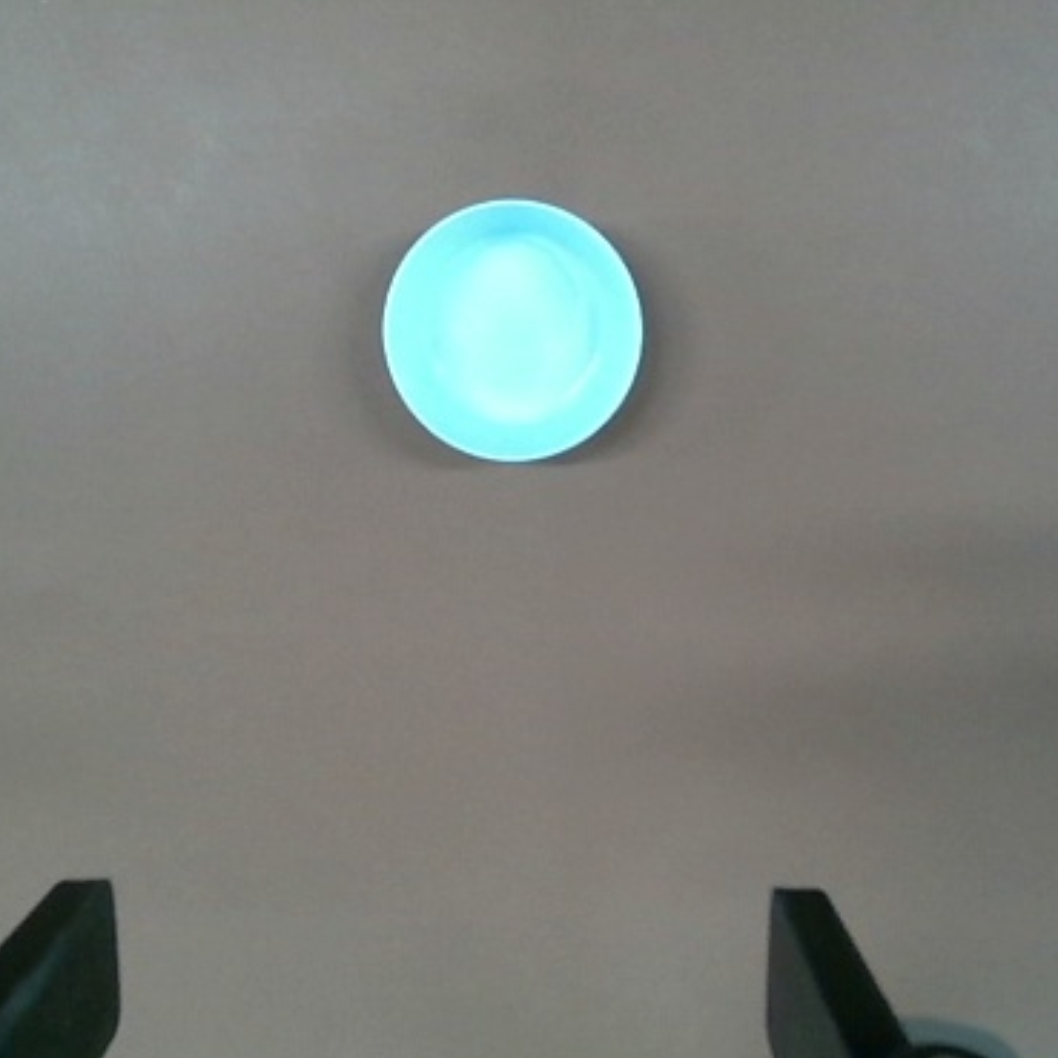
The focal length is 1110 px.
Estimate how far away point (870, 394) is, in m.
0.559
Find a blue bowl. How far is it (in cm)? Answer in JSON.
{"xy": [514, 331], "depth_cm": 55.2}
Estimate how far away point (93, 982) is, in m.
0.144
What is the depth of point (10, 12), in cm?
53.5
